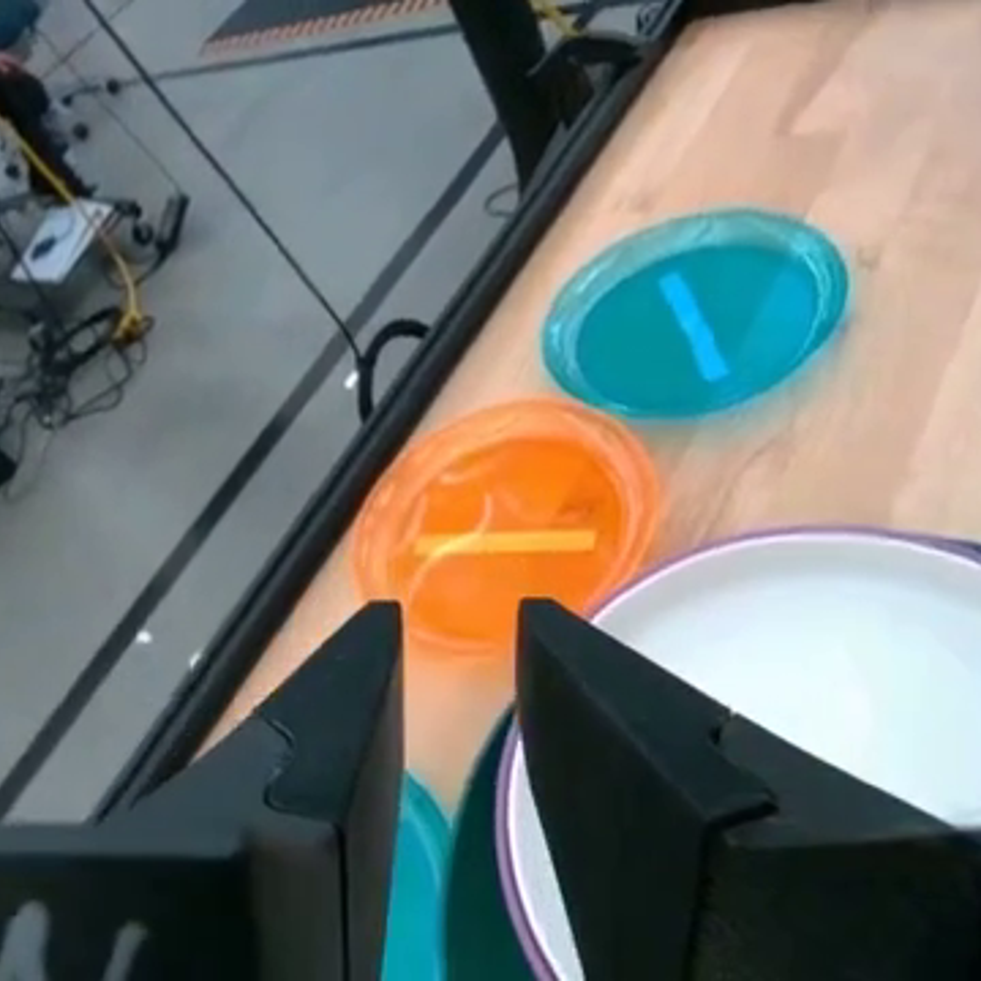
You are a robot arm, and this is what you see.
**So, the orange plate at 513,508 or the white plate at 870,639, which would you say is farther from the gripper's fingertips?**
the orange plate

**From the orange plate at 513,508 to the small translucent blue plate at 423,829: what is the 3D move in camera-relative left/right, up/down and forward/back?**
5.2 cm to the left, 13.2 cm down, 9.7 cm back

